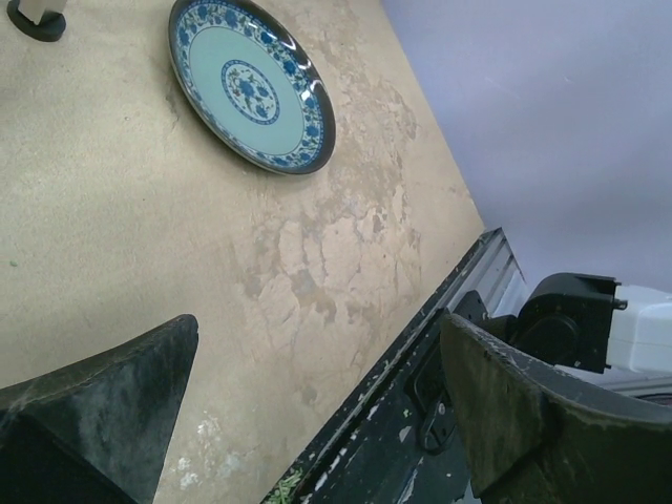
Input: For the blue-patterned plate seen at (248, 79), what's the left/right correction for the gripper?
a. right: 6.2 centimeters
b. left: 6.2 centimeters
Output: b. left: 6.2 centimeters
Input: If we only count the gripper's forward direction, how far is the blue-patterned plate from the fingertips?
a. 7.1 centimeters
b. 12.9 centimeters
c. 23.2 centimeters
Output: c. 23.2 centimeters
